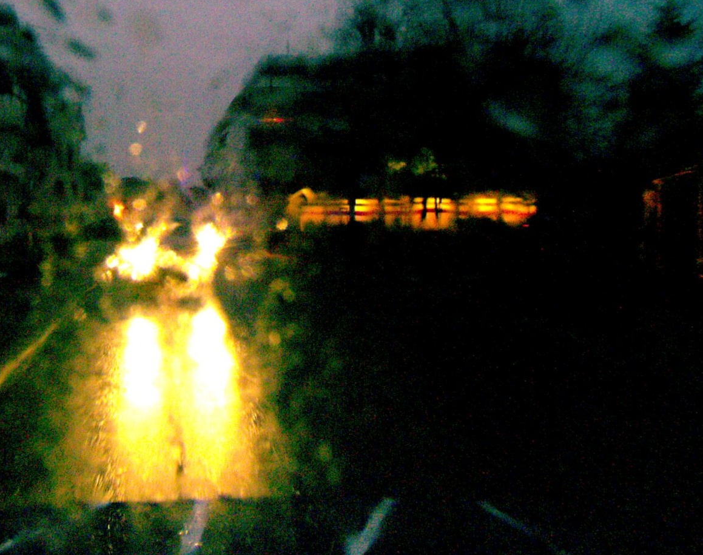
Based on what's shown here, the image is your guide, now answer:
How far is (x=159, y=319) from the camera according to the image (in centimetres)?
885

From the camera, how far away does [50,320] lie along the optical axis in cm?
844

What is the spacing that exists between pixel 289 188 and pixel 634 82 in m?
25.4

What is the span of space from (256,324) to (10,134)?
1499cm

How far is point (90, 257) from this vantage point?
21926 mm

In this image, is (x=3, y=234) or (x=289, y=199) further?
(x=289, y=199)

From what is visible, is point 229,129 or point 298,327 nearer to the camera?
point 298,327

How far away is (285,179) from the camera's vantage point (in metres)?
40.4

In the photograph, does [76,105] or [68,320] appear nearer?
[68,320]

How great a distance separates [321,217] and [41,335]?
34.8 metres

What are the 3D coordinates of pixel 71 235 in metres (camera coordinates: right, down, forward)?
(-14.04, -1.93, 25.65)

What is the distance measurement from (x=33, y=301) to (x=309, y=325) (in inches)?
227

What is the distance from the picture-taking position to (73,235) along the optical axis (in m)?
25.7

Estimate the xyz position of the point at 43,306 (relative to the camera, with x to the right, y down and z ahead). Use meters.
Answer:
(-5.79, 0.64, 9.59)

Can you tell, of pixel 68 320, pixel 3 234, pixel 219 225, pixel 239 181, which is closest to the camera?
pixel 68 320

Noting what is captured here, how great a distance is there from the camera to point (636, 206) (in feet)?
63.0

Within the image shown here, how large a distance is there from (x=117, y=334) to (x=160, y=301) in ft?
10.4

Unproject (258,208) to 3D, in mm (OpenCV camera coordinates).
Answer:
(-6699, -4959, 40090)

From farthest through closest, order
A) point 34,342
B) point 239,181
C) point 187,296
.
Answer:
point 239,181 > point 187,296 > point 34,342

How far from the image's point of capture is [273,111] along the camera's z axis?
39603 millimetres

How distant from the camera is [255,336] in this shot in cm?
785

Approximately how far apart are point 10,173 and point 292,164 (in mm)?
24737

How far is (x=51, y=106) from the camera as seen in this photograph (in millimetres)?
21976
